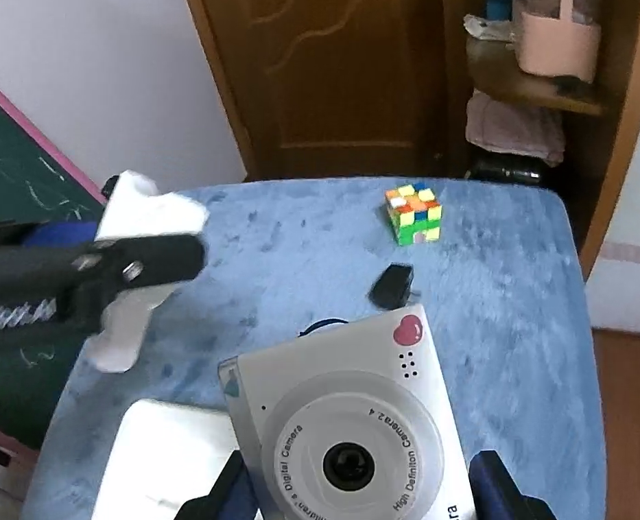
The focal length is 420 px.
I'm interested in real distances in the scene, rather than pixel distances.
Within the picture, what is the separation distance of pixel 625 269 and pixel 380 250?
2.538 feet

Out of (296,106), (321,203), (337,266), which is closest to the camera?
(337,266)

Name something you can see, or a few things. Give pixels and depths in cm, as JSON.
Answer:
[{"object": "colourful puzzle cube", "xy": [416, 216], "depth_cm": 50.0}]

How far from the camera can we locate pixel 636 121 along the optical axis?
23.62 inches

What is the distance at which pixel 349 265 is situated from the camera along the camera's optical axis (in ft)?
1.730

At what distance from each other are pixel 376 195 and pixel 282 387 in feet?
1.770

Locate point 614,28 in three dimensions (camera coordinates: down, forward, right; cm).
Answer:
(-48.9, 58.1, 52.8)

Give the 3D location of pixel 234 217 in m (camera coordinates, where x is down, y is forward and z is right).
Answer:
(-0.068, 0.647, -0.132)

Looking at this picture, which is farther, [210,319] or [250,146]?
[250,146]

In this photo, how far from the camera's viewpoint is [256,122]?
5.382ft

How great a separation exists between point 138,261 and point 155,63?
1321mm

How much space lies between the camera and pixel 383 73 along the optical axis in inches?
53.16

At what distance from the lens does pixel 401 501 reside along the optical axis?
0.273 ft

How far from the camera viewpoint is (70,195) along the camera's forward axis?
0.712 meters

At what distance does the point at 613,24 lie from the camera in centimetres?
58.1

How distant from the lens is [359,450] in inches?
3.50

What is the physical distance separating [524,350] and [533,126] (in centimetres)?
85.7

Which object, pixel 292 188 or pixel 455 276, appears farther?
pixel 292 188
